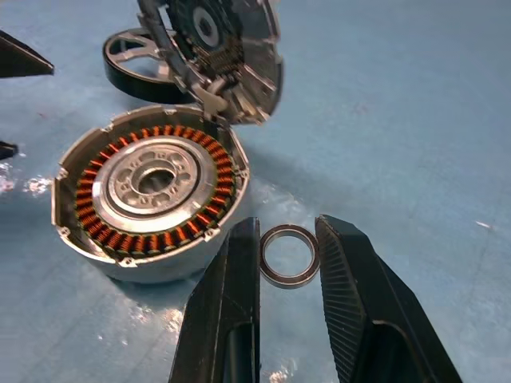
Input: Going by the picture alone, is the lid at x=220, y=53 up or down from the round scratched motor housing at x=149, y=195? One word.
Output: up
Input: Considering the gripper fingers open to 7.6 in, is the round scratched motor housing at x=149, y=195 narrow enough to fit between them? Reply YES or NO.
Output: YES
